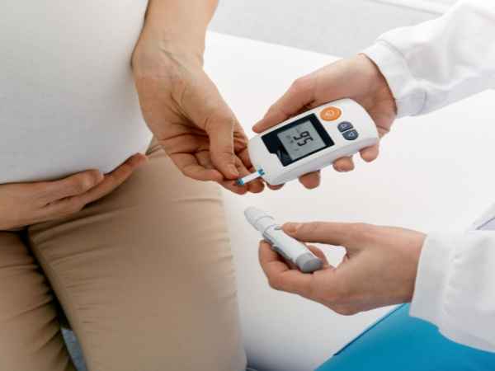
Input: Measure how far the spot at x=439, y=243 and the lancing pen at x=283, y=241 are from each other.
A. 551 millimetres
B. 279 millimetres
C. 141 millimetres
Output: C.
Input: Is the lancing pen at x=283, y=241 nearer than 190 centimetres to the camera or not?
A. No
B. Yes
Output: B.
